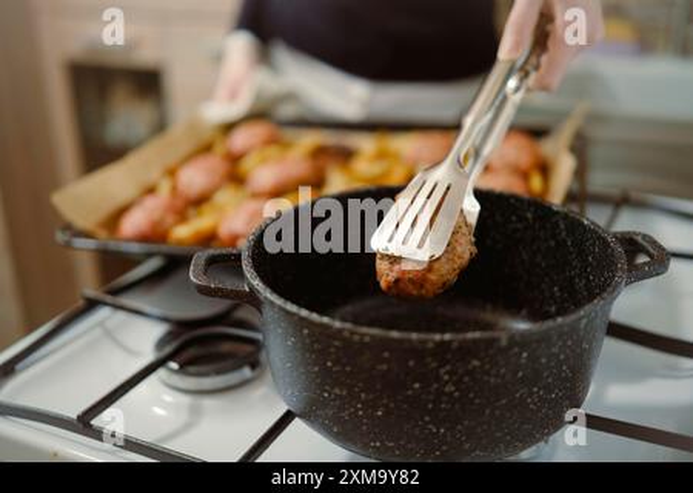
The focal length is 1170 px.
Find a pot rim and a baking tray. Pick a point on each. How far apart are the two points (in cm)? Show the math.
Pot rim: pixel (436, 335), depth ≈ 65.5 cm
Baking tray: pixel (176, 250), depth ≈ 98.9 cm
Gap in the image plane ≈ 19.9 cm
Depth gap = 98.9 - 65.5 = 33.4 cm
Straight-line distance = √(gap in the image plane² + depth gap²) = √(19.9² + 33.4²) = 38.9 cm
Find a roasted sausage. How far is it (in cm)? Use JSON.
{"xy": [427, 271], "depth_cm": 77.3}
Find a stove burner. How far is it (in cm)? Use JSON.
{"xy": [211, 358], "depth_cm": 87.5}
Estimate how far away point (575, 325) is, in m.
0.674
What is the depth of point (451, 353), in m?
0.657
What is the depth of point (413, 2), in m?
1.379
